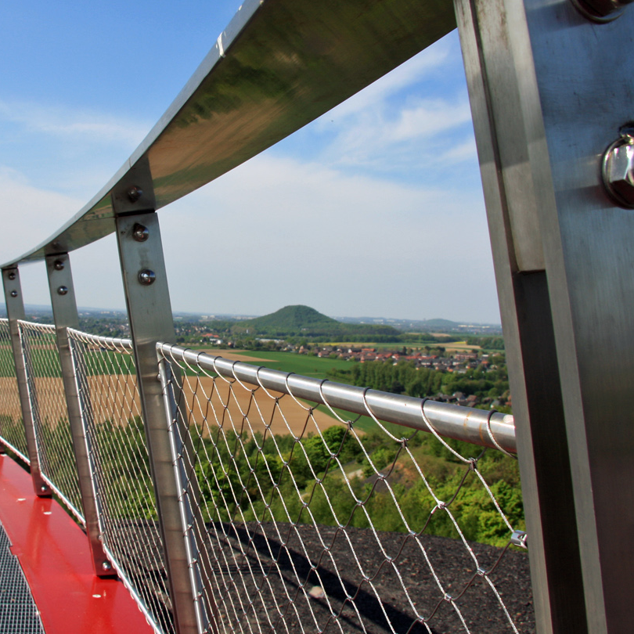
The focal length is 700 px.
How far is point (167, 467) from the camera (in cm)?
177.6
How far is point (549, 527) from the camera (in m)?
0.691
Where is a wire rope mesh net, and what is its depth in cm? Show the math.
Location: (52, 412)
Opposite edges: (31, 322), (77, 518)
Apparent span = sqrt((77 - 31)^2 + (518 - 322)^2) = 201 px
Physical span: about 86.4 cm
Distance from the camera = focal length * physical span / apparent span = 700 * 86.4 / 201 = 300.9 cm
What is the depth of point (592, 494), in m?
0.638
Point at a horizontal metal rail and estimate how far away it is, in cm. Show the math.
Location: (364, 401)
Opposite edges: (158, 347), (513, 434)
Apparent span = sqrt((513 - 158)^2 + (434 - 347)^2) = 366 px
Physical span: about 50.7 cm
Distance from the camera = focal length * physical span / apparent span = 700 * 50.7 / 366 = 97.0 cm
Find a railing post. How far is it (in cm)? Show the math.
Location: (74, 403)
Opposite edges: (54, 254), (99, 574)
Apparent span = sqrt((99 - 54)^2 + (574 - 254)^2) = 323 px
Physical span: about 117.2 cm
Distance from the camera = focal length * physical span / apparent span = 700 * 117.2 / 323 = 254.0 cm
